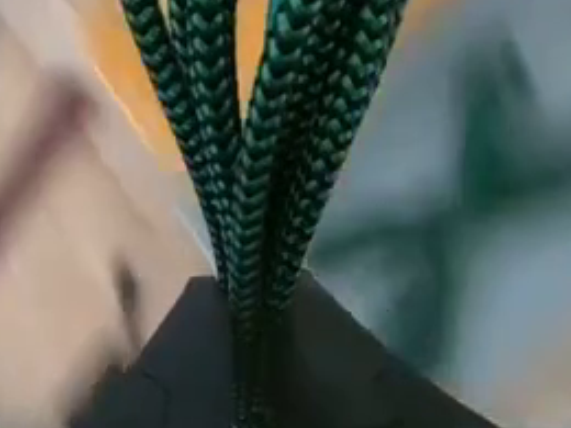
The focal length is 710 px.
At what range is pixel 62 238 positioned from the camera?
1.426 ft

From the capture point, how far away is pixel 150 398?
0.066m

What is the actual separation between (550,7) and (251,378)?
0.318 metres

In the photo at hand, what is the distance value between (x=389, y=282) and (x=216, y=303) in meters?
0.255

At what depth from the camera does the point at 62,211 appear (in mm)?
443

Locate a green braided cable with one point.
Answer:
(275, 27)

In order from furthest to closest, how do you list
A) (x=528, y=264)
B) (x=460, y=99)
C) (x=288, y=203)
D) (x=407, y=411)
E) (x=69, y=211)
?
1. (x=69, y=211)
2. (x=460, y=99)
3. (x=528, y=264)
4. (x=288, y=203)
5. (x=407, y=411)

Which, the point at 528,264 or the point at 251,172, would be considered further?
the point at 528,264

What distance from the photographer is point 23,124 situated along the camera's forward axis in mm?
488

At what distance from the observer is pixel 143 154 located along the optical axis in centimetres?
43.3

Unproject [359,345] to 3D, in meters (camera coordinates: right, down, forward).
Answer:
(0.008, 0.015, 0.082)

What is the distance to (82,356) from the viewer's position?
1.302 ft

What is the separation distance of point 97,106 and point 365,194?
204 mm

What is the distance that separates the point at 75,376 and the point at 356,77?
354mm

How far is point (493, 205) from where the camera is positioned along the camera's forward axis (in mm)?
336

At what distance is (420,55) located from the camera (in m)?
0.368

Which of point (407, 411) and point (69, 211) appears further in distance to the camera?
point (69, 211)

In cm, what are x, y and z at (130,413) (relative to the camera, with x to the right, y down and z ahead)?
(-1.4, 1.8, 6.3)
